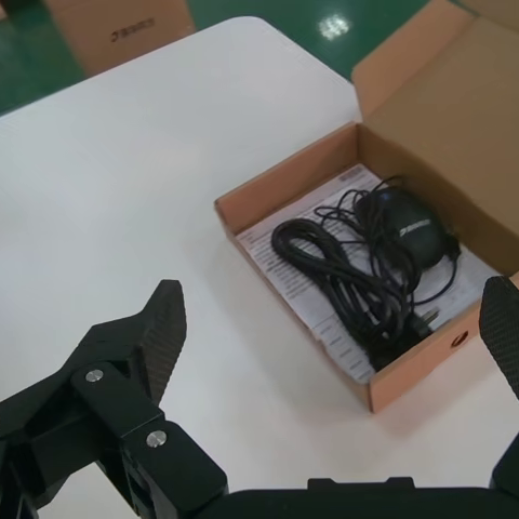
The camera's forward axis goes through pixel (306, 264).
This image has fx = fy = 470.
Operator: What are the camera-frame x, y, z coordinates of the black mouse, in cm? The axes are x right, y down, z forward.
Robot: (7.6, -4.9, 42.5)
